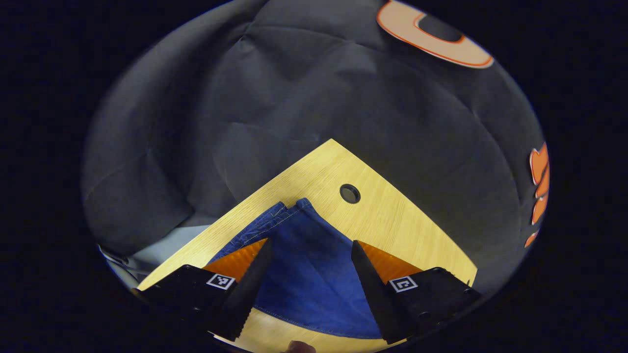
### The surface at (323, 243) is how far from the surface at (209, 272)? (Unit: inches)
8.8

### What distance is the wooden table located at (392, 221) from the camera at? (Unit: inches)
14.3

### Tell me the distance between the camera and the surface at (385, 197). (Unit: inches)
16.2

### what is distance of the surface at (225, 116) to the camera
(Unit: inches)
18.4

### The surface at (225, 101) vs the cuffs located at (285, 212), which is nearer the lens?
cuffs located at (285, 212)

